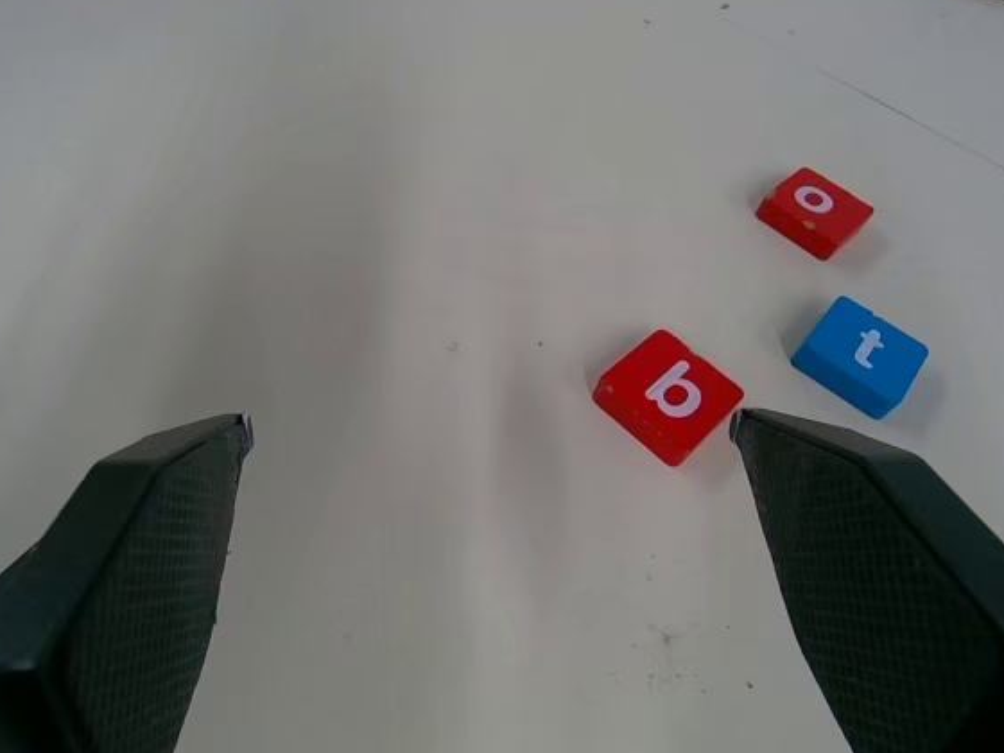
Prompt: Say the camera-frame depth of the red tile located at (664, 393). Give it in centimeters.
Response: Approximately 19.3cm.

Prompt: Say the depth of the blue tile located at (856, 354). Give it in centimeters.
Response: Approximately 20.9cm.

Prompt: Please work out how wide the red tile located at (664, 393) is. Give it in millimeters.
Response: Something like 30mm.

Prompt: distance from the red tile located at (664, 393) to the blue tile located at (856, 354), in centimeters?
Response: The distance is about 6.5cm.

